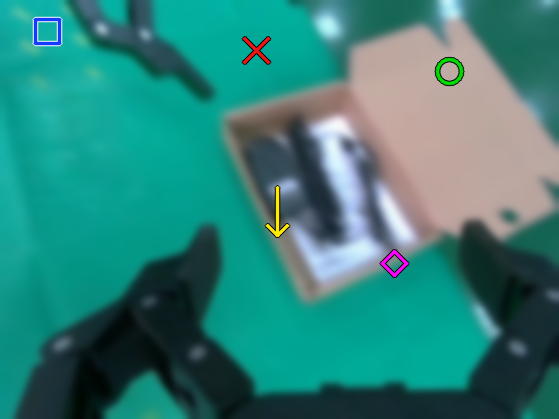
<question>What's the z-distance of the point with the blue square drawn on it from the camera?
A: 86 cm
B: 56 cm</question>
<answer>B</answer>
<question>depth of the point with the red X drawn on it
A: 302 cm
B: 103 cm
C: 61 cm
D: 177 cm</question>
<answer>C</answer>
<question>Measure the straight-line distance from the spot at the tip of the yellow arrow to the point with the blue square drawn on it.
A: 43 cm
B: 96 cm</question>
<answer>A</answer>
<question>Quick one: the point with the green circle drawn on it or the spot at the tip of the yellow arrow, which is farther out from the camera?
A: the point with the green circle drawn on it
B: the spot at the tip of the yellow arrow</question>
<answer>A</answer>
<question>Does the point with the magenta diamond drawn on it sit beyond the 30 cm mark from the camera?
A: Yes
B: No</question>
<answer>A</answer>
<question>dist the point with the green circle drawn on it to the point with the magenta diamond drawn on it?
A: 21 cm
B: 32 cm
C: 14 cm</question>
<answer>B</answer>
